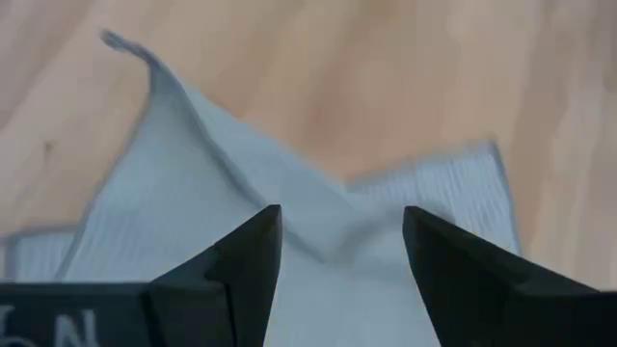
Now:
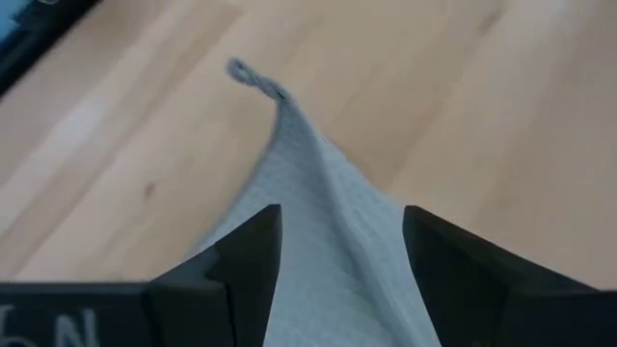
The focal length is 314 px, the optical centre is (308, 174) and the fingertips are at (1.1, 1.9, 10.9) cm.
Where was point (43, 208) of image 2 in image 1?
out of view
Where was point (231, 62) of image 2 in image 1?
[104, 33]
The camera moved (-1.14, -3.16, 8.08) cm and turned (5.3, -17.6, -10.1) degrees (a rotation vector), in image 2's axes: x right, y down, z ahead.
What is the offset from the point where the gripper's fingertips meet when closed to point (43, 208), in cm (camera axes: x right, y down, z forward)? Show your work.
Same point in image 1: out of view, so can't triangulate
Estimated depth ~ 18.3 cm
Right of the camera ~ -15.7 cm
Down from the camera ~ 2.0 cm
Offset = (right, down, depth) - fingertips = (-15.7, 2.0, 18.3) - (1.1, 1.9, 10.9) = (-16.8, 0.1, 7.4) cm
If I closed now, would that point be between the fingertips? no
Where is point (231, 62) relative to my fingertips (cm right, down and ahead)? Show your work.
Same point in image 1: (104, 33)
Lens distortion: small, but the shift is too small to rely on once the turn is undone
Estimated depth ~ 20.3 cm
Right of the camera = (x - centre x) * depth / focal length = (231 - 308) * 20.3 / 314 = -5.0 cm
Down from the camera = (y - centre y) * depth / focal length = (62 - 174) * 20.3 / 314 = -7.2 cm
Offset = (right, down, depth) - fingertips = (-5.0, -7.2, 20.3) - (1.1, 1.9, 10.9) = (-6.1, -9.1, 9.4) cm
If I closed now, would that point be between the fingertips? no
